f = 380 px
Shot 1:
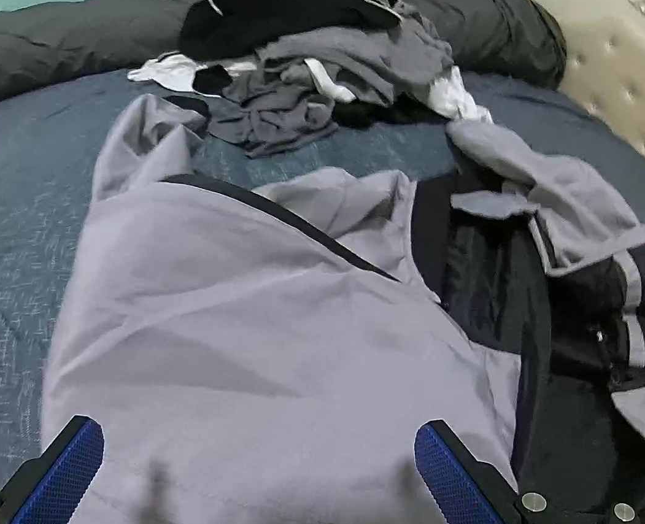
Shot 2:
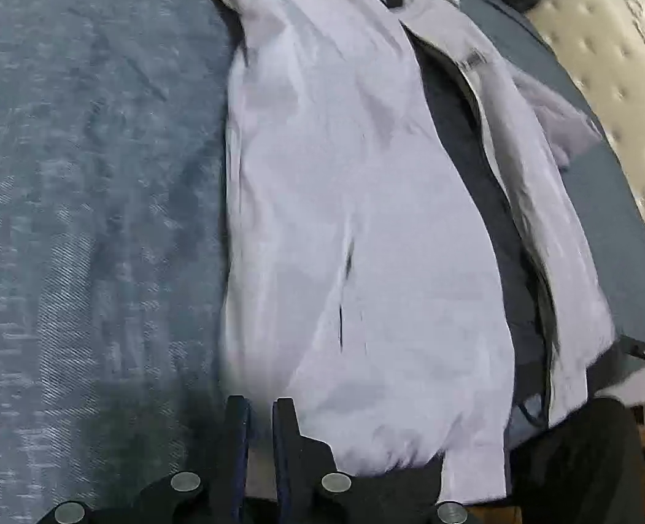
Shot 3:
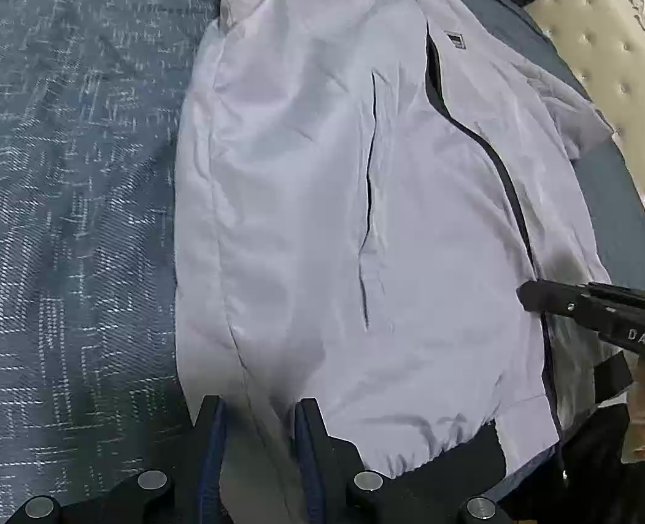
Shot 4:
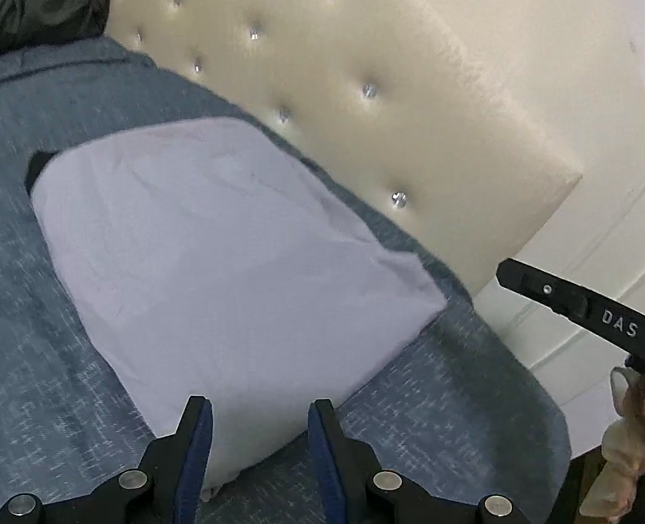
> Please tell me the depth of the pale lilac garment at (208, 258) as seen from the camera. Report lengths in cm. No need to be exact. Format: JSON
{"result_cm": 27}
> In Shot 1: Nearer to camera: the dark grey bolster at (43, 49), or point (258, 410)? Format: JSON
{"result": "point (258, 410)"}
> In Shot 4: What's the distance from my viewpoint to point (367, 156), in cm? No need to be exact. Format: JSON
{"result_cm": 45}
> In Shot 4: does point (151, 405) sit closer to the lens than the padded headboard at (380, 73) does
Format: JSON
{"result": true}
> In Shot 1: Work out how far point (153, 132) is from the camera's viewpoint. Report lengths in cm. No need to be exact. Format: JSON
{"result_cm": 35}
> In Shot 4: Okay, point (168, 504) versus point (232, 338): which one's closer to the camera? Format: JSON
{"result": "point (168, 504)"}
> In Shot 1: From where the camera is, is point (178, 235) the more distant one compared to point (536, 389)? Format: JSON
{"result": false}
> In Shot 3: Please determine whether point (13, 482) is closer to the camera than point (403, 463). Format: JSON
{"result": true}
